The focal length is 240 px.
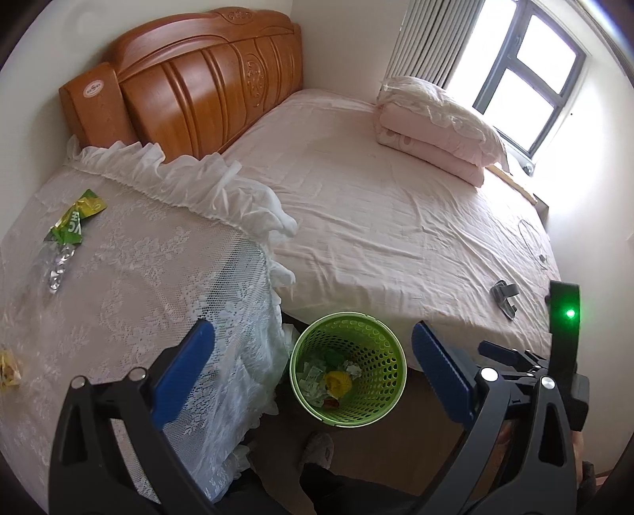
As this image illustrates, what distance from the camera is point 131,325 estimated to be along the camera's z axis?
0.645 feet

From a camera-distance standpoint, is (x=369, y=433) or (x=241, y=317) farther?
(x=369, y=433)

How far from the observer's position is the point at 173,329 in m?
0.206

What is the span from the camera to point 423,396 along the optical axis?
94.6cm

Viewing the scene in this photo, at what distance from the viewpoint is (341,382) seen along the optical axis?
2.035ft

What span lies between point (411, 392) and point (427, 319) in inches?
23.34

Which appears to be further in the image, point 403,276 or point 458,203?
point 458,203

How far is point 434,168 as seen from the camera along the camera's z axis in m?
1.083

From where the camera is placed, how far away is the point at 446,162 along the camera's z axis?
3.427 ft

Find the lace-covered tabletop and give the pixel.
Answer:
(118, 277)

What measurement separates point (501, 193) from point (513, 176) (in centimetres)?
43.0

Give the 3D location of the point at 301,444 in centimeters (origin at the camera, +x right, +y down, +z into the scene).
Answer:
(-4.6, 75.7, 78.5)

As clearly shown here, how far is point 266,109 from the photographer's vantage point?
41.40 inches

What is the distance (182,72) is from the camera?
488 millimetres

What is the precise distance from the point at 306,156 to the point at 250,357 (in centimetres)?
80.4

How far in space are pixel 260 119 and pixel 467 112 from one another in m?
1.033

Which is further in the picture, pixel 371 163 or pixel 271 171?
pixel 371 163

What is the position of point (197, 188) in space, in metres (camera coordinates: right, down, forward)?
(-0.155, -0.094, 0.295)
